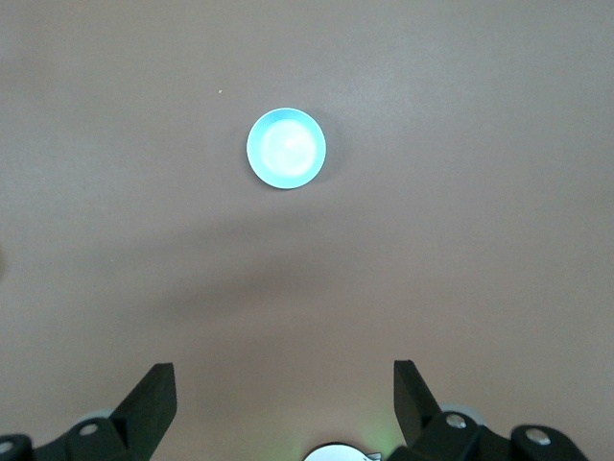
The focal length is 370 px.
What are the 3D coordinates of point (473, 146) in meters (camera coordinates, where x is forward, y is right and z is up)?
(0.601, 0.267, 0.139)

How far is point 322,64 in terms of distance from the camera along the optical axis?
1.896ft

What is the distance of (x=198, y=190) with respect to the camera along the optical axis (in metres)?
0.620

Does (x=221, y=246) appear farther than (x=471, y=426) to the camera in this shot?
Yes

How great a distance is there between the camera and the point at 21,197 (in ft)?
2.048

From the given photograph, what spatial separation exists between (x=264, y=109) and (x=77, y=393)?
2.086 feet

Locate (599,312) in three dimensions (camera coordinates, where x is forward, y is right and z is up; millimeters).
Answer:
(659, 519, -144)

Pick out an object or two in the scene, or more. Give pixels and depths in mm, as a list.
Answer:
- sky blue bowl (285,148): 599 mm

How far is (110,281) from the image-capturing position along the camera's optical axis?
0.655 metres

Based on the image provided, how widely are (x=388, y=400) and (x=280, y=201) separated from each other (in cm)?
42.5

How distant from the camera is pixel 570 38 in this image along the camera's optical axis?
567 mm

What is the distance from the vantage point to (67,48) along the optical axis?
57.5cm

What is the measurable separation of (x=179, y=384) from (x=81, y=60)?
58.2 cm

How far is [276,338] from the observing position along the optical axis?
674mm

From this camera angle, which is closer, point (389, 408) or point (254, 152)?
point (254, 152)

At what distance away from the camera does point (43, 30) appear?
0.569m

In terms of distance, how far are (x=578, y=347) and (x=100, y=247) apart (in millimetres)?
878

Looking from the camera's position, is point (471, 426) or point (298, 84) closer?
point (471, 426)
